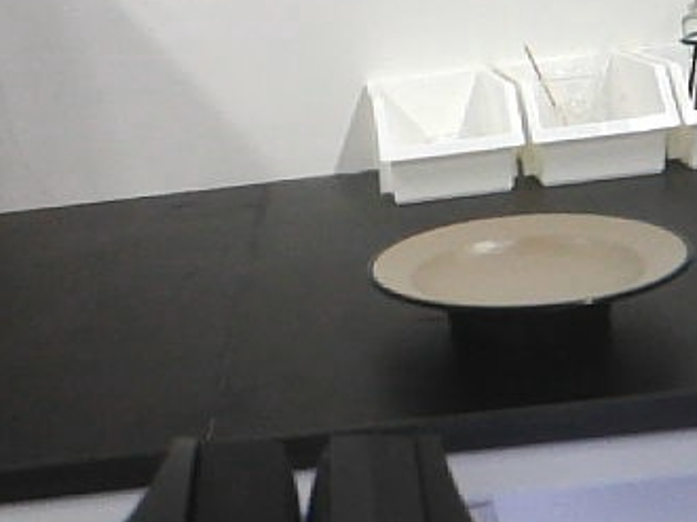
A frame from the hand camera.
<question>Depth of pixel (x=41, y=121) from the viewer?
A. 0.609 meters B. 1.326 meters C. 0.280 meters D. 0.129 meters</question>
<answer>B.</answer>
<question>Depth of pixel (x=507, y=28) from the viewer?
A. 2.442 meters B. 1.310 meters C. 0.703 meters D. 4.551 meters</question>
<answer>B.</answer>
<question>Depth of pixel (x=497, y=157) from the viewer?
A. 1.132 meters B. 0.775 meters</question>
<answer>A.</answer>
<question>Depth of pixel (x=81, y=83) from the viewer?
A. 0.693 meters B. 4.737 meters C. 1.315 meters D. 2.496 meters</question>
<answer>C.</answer>
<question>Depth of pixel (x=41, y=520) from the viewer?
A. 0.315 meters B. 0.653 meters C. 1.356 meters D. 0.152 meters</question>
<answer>B.</answer>
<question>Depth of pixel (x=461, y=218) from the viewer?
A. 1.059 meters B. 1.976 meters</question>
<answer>A.</answer>
